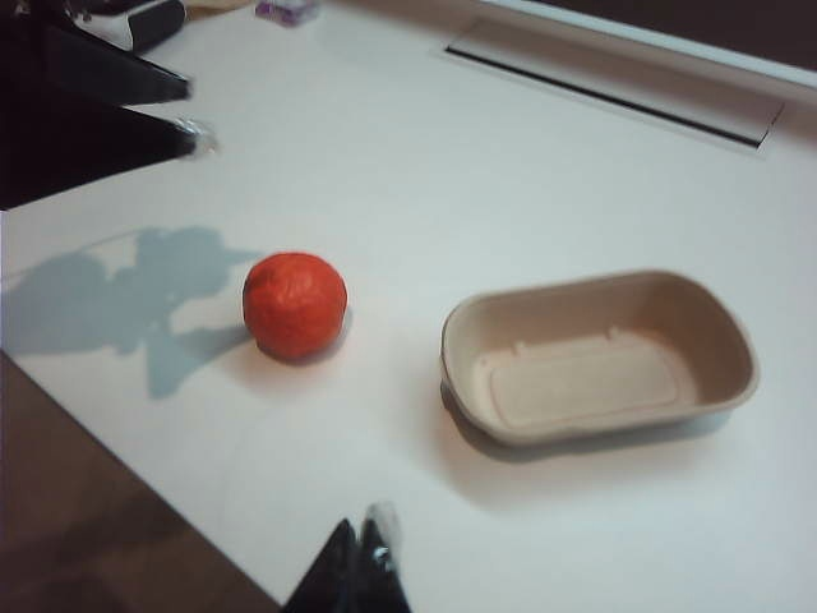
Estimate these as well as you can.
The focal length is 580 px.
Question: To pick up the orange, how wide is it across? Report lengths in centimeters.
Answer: approx. 7 cm

